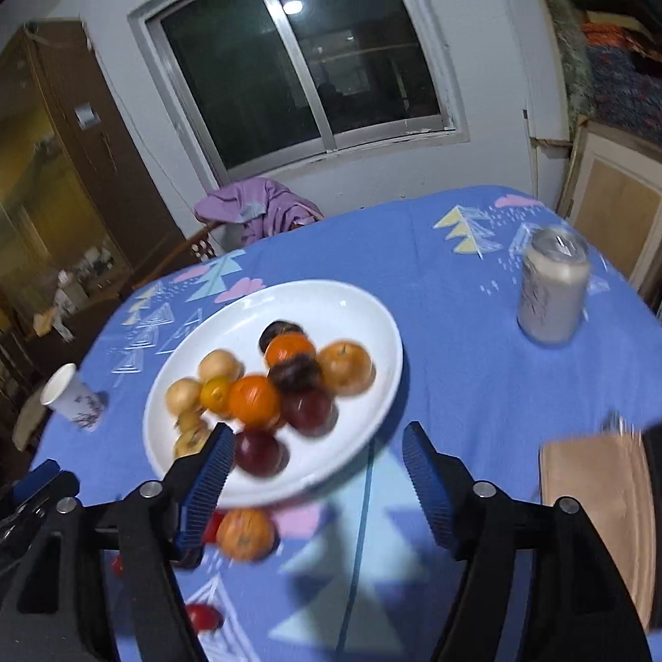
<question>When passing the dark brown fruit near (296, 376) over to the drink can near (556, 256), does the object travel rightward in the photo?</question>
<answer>yes</answer>
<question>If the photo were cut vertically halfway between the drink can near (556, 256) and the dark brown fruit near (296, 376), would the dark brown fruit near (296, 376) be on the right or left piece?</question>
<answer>left</answer>
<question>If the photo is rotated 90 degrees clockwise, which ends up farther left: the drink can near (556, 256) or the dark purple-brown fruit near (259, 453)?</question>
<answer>the dark purple-brown fruit</answer>
